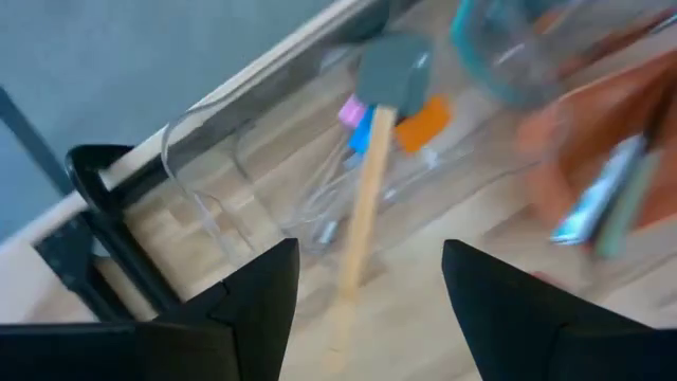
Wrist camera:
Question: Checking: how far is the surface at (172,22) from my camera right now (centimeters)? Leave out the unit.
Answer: 112.9

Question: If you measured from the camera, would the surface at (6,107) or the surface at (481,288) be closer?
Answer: surface at (481,288)

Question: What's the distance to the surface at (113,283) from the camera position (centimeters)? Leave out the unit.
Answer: 35.5

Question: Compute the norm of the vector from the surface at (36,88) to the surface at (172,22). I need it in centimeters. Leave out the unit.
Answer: 53.2

